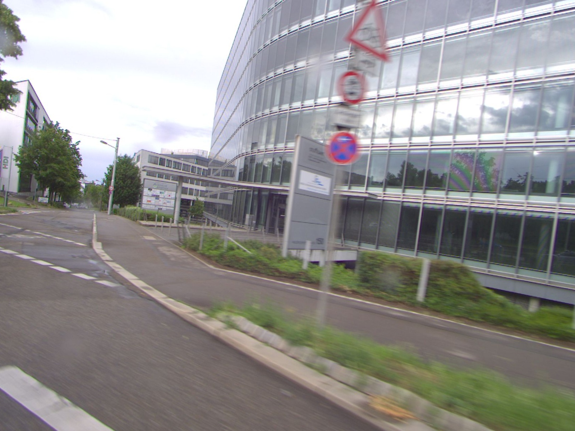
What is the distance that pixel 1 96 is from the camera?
13.3 m

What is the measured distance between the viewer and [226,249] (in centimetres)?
992

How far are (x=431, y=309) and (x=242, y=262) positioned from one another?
473 centimetres

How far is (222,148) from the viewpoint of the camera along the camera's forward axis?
59813 mm

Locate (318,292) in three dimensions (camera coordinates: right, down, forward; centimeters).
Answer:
(67, 163, 784)

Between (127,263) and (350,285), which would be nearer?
(350,285)

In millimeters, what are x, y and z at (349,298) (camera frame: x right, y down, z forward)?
(1332, 1730, 7684)

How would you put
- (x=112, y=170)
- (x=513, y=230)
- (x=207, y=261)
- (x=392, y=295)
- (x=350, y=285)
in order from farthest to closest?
(x=112, y=170) > (x=513, y=230) > (x=207, y=261) > (x=350, y=285) > (x=392, y=295)

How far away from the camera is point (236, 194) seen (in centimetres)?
3932

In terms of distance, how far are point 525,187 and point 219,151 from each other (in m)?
48.9

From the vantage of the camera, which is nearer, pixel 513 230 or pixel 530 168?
pixel 530 168

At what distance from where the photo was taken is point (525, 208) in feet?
67.6

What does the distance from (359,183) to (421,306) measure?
20421mm

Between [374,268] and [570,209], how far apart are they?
57.0ft

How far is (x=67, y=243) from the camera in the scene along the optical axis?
11486mm

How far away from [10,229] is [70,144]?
223 feet

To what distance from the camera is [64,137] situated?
69.1 metres

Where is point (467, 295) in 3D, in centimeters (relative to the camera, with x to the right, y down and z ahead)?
(365, 156, 732)

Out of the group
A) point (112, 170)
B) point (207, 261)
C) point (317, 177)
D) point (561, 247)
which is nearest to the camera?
point (207, 261)

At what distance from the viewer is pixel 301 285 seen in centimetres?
845

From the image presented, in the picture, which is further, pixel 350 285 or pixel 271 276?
pixel 271 276

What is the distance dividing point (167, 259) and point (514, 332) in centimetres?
863

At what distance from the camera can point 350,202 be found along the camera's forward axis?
2762 cm
